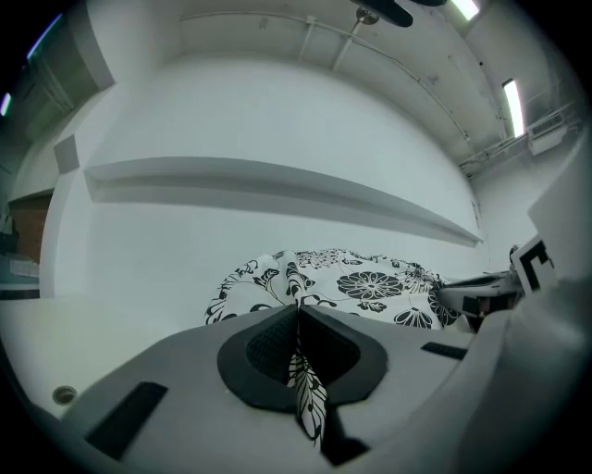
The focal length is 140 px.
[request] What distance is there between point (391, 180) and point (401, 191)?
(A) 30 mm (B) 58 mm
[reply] B
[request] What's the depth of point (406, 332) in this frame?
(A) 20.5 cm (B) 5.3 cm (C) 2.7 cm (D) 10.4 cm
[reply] B
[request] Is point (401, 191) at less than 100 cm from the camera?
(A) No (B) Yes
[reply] B
